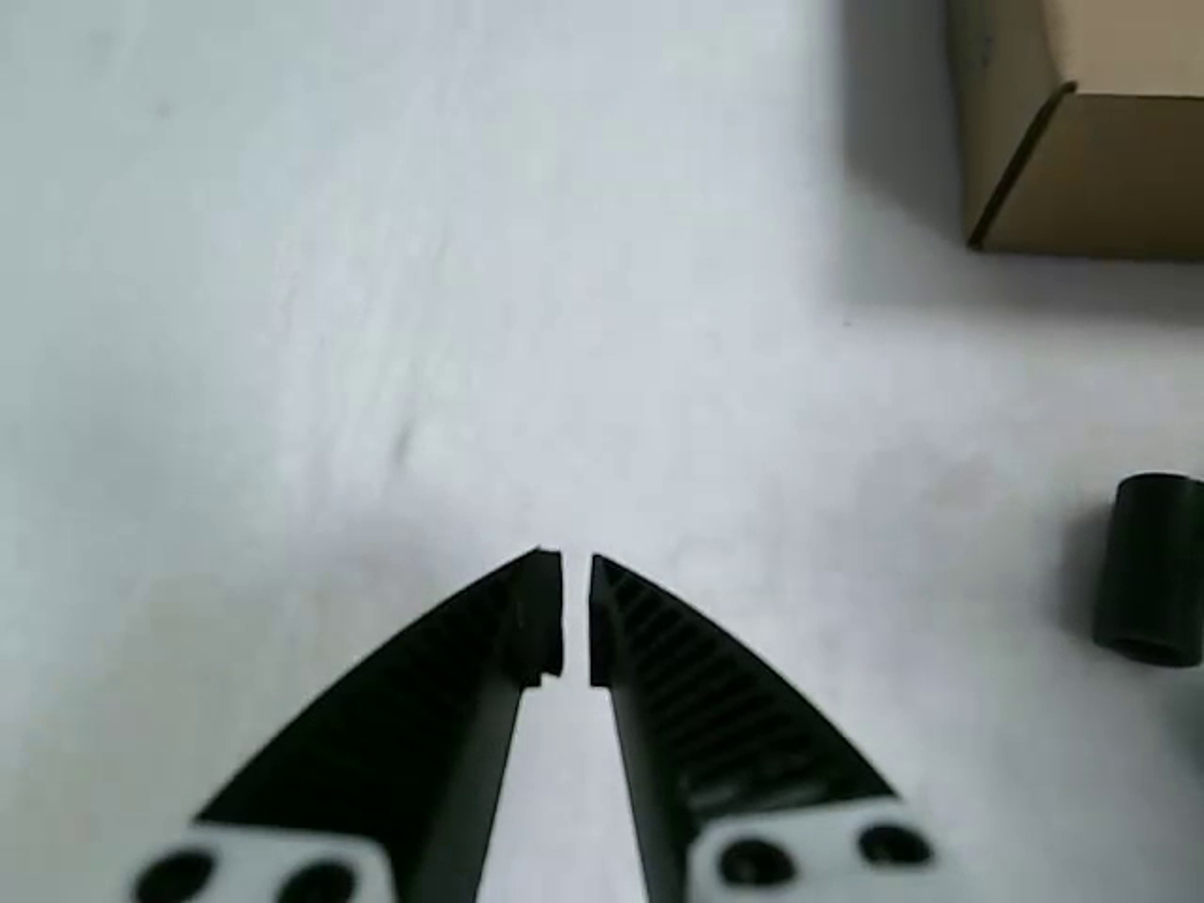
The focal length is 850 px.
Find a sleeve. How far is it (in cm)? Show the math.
Pixel: (1152, 569)
Edges: (1147, 473), (1147, 663)
Apparent span = 663 - 473 = 190 px
Physical span ~ 3.6 cm
Depth = focal length * physical span / apparent span = 850 * 3.6 / 190 = 16.1 cm
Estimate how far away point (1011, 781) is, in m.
0.16
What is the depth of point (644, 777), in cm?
9.2
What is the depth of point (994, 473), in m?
0.18
